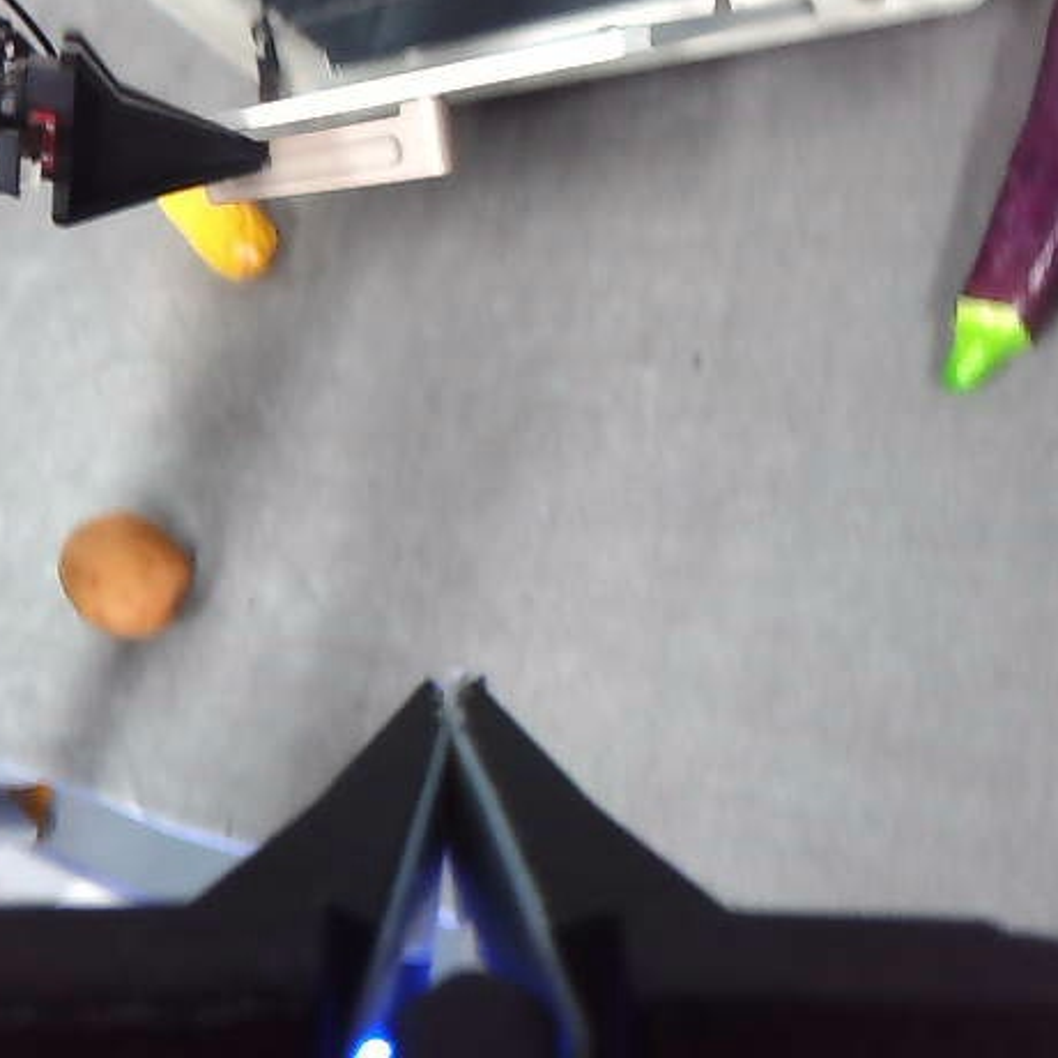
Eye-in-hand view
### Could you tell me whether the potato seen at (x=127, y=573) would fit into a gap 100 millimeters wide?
Yep.

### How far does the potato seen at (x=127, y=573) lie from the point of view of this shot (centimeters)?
Maybe 56.1 centimeters.

